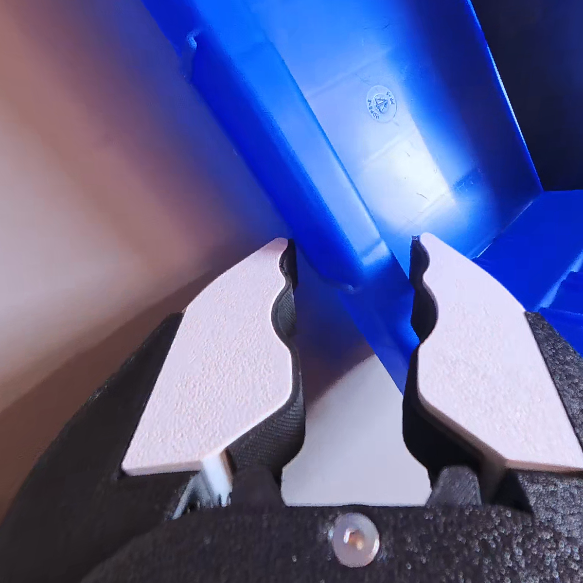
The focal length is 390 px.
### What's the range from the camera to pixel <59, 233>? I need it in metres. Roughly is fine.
0.13 m

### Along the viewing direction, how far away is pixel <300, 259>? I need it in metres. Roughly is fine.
0.16 m

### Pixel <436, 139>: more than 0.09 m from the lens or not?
yes

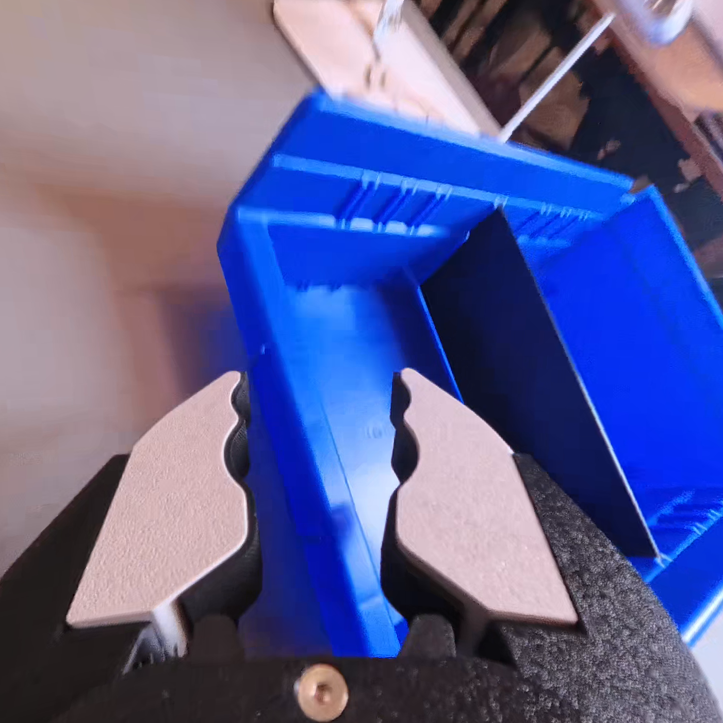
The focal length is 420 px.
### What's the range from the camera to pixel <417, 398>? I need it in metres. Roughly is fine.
0.11 m

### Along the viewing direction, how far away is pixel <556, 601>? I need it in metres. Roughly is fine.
0.06 m

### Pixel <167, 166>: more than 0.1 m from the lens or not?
yes

